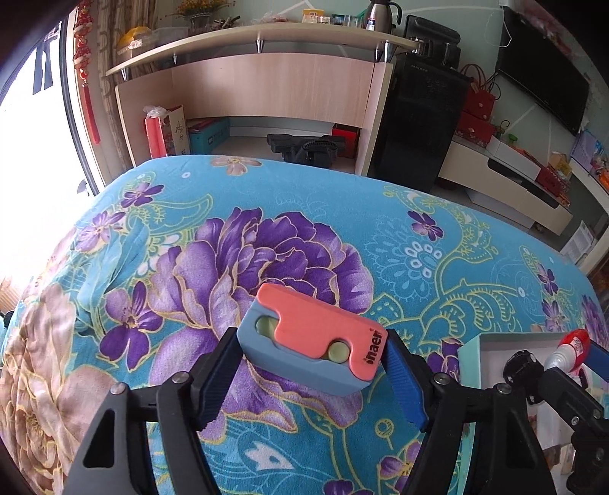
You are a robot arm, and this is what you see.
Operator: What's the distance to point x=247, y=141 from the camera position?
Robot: 52.9 inches.
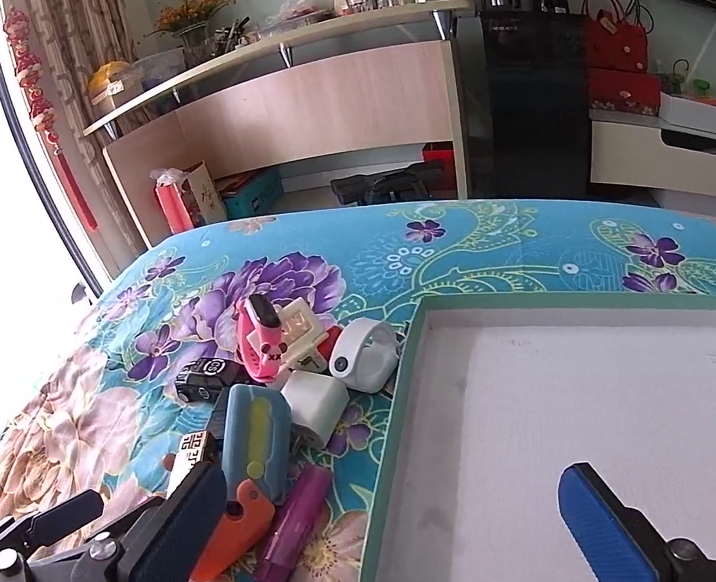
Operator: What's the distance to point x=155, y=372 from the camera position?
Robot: 13.8 inches.
